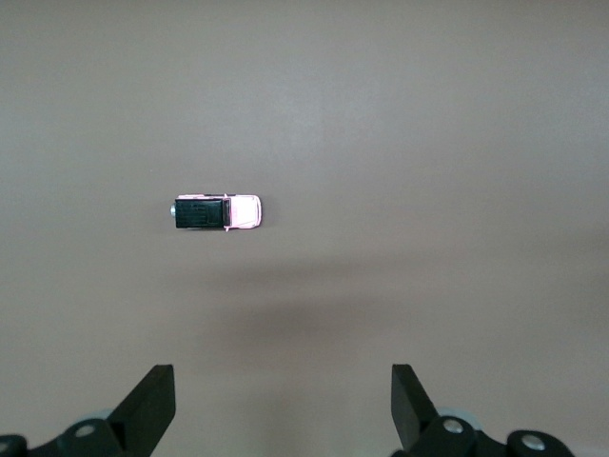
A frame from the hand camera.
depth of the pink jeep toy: 557 mm
